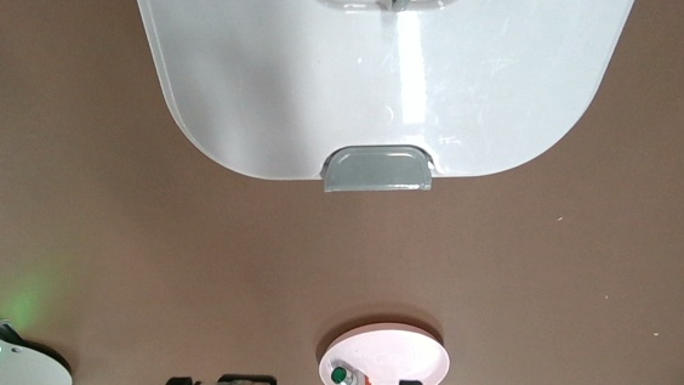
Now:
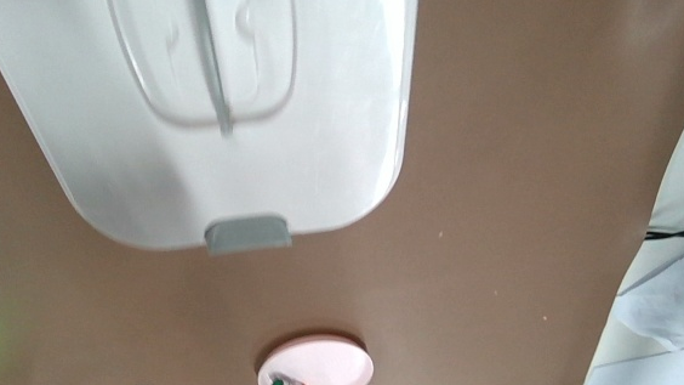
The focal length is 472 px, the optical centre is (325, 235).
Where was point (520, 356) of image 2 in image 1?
[615, 375]
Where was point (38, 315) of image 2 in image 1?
[95, 263]
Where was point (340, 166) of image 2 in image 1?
[519, 88]
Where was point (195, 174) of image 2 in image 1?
[331, 78]
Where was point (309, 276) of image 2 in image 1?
[398, 252]
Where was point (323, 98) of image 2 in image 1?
out of view
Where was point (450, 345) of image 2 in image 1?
[538, 352]
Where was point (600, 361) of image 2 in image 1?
out of view
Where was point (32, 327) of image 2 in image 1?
[87, 276]
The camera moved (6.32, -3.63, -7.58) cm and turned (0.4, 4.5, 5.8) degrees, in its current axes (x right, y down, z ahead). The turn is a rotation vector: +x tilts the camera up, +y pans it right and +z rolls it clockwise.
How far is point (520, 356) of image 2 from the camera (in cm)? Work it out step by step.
In image 1: (615, 375)
Lens distortion: small
With the camera's turn undone = (615, 375) rotated by (-0.4, -4.5, -5.8) degrees = (579, 345)
Shift in x = 579 − 520 = 59 px
Pixels from centre = 579 − 325 = 254 px
Depth = (focal length × move right − pixels from centre × move ahead) / shift = (472 × 6.32 − 254 × (-7.58)) / 59 = (2983.04 − (-1925.32)) / 59 = 4908.36 / 59 = 83.2 cm
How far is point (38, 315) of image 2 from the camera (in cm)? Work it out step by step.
In image 1: (95, 263)
Lens distortion: small
With the camera's turn undone = (95, 263) rotated by (-0.4, -4.5, -5.8) degrees = (52, 294)
Shift in y = 294 − 315 = -21 px
Pixels from centre = 294 − 235 = 59 px
Depth = (focal length × move down − pixels from centre × move ahead) / shift = (472 × (-3.63) − 59 × (-7.58)) / (-21) = (-1713.36 − (-447.22)) / (-21) = -1266.14 / (-21) = 60.3 cm
